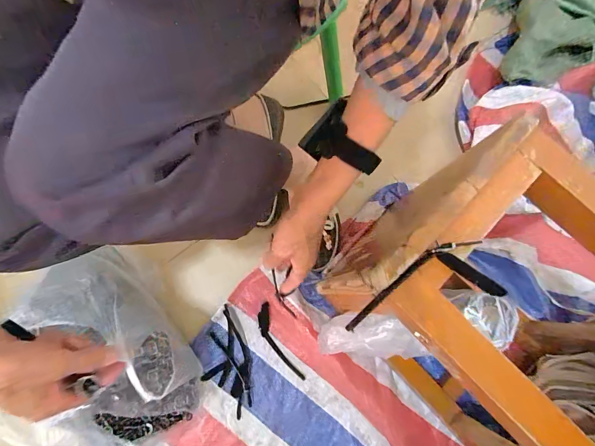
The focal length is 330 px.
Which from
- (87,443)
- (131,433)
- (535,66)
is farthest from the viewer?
(535,66)

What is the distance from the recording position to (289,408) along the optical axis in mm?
532

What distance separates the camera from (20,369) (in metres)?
0.23

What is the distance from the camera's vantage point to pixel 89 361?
0.28m

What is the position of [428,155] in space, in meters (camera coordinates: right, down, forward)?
(0.250, -0.130, 0.654)

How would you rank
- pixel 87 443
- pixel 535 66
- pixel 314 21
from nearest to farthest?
pixel 314 21, pixel 87 443, pixel 535 66

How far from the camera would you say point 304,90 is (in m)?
0.71

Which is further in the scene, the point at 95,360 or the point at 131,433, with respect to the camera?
the point at 131,433

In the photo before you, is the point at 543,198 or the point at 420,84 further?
the point at 543,198

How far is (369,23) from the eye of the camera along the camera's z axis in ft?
0.90

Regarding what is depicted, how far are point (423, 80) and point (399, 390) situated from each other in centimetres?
48.9

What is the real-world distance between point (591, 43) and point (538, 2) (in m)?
0.13

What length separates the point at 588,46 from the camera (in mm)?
674

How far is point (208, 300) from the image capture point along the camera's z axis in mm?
551

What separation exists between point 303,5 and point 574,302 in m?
0.67

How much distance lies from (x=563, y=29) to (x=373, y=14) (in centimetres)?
63.4

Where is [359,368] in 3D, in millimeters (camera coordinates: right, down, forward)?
(99, 237, 532)

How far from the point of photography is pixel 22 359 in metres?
0.24

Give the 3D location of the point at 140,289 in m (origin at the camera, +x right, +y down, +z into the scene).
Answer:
(-0.256, 0.109, 0.510)

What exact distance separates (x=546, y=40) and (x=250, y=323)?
756mm

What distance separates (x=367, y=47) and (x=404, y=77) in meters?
0.04

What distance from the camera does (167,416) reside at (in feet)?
1.59

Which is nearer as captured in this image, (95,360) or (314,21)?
(95,360)
